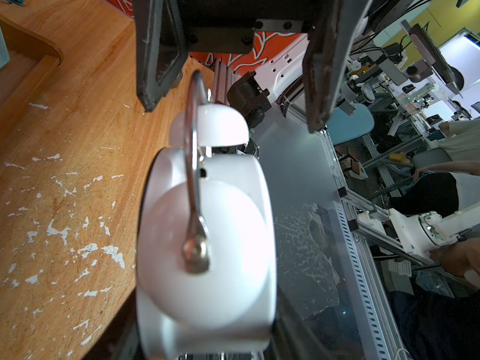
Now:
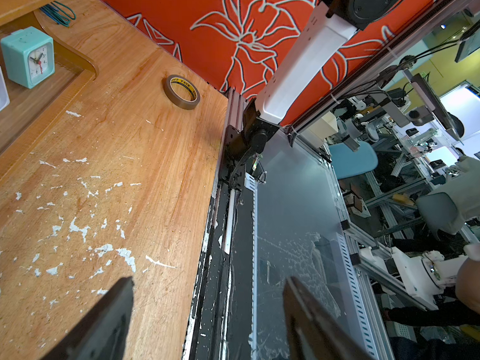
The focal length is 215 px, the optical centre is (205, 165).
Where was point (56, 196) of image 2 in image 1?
[28, 199]
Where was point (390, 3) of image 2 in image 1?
moved
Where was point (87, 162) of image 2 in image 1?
[60, 158]
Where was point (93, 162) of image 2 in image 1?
[67, 157]
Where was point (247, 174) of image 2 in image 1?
[239, 152]
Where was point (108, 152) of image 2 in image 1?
[84, 144]
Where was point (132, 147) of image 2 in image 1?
[110, 136]
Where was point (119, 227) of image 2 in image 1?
[103, 224]
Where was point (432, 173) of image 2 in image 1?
[428, 129]
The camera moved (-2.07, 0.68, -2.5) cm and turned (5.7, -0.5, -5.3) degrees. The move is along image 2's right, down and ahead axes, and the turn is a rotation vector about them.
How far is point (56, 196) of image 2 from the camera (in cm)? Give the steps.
In image 1: (28, 199)
Lens distortion: small
Corrected for the turn = (28, 199) rotated by (-5.7, 0.5, 5.3) degrees = (25, 204)
Parallax in x = 25 − 56 = -31 px
Pixels from centre = 25 − 205 = -180 px
Depth = (focal length × move right − pixels from centre × move ahead) / parallax = (215 × (-2.07) − (-180) × (-2.5)) / (-31) = (-445.05 − 450) / (-31) = -895.05 / (-31) = 28.9 cm
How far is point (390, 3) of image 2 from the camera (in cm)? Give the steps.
In image 1: it moved, so can't triangulate
Depth by eye ≈ 28.5 cm
